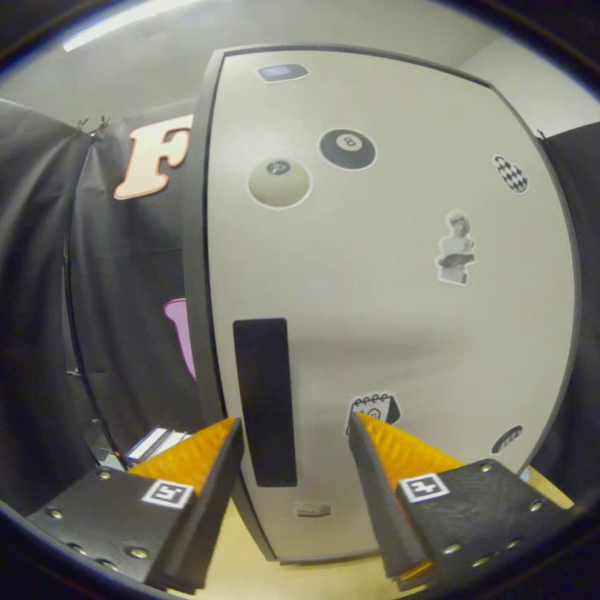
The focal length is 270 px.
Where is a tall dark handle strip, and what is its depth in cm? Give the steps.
Location: (264, 402)
Edges: (241, 405), (291, 401)
Span in pixels = √((291 − 241)² + (405 − 401)²) = 50 px
Actual span ≈ 3.0 cm
Distance from the camera = focal length × actual span ÷ span in pixels = 270 × 3.0 ÷ 50 = 16.2 cm
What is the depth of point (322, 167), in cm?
16.0
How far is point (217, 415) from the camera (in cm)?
17.2
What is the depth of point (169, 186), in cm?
51.3
